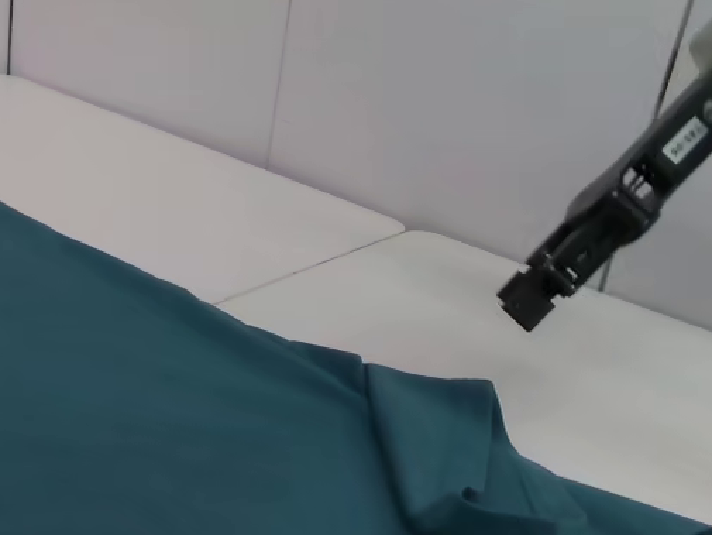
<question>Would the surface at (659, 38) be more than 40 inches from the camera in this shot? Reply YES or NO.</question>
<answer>NO</answer>
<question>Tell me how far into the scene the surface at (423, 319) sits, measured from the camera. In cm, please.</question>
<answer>64.6 centimeters</answer>
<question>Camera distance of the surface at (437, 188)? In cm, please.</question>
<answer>86.0 centimeters</answer>
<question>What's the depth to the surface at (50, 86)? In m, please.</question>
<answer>1.089 meters</answer>
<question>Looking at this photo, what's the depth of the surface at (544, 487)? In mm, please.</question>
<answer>443 millimeters</answer>
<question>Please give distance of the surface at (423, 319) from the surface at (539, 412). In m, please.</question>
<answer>0.134 meters</answer>
